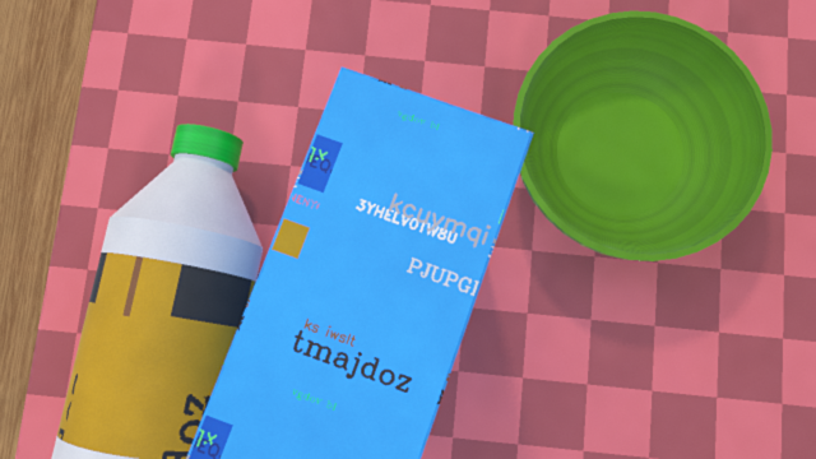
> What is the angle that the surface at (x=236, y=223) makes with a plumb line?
Approximately 26°.
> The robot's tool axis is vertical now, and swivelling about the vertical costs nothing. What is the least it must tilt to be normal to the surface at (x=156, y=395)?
Approximately 20°.
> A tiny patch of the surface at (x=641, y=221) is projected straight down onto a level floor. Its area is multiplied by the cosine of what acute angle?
Approximately 34°.
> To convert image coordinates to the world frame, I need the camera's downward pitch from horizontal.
Approximately 81°.
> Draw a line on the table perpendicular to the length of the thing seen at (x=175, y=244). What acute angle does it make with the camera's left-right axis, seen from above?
Approximately 10°.
